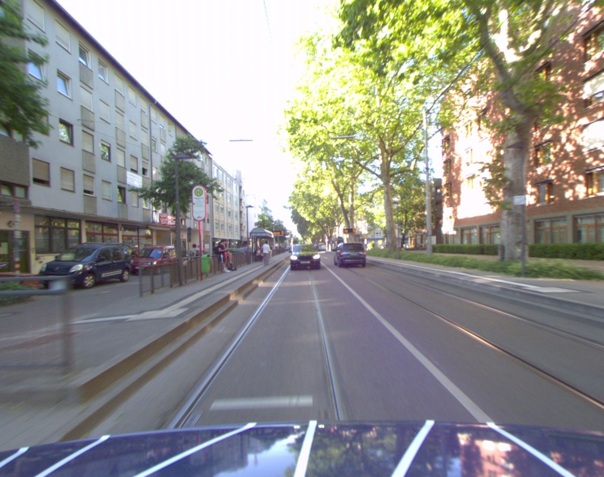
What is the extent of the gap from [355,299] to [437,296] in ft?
8.97

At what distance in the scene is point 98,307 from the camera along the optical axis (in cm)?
971

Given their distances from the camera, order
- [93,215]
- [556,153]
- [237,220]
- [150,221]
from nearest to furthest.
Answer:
[93,215] → [556,153] → [150,221] → [237,220]

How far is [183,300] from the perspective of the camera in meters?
9.21

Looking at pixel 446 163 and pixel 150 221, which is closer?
pixel 150 221

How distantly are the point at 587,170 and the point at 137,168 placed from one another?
1315 inches

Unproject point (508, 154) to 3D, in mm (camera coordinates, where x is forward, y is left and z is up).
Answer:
(13536, -8212, 3298)

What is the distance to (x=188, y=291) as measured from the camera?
11299 millimetres

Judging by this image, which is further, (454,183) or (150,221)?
(454,183)

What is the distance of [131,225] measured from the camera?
87.7 ft

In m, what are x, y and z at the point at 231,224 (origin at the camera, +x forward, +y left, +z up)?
(63.97, 12.78, 2.42)

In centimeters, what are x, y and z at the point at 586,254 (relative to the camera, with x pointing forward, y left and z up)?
(2058, -1751, -98)

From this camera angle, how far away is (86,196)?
22290mm

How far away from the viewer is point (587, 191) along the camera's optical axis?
22.9m

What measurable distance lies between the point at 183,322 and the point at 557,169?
96.9 feet

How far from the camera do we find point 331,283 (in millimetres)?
15322

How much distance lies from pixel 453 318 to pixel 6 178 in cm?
1964

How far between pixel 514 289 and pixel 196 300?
8662mm

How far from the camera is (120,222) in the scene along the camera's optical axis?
23762mm

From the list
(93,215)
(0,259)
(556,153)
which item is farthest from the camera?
(556,153)

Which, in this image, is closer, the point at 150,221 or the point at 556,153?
the point at 556,153

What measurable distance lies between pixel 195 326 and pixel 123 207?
77.2 ft

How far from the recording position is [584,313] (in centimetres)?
612
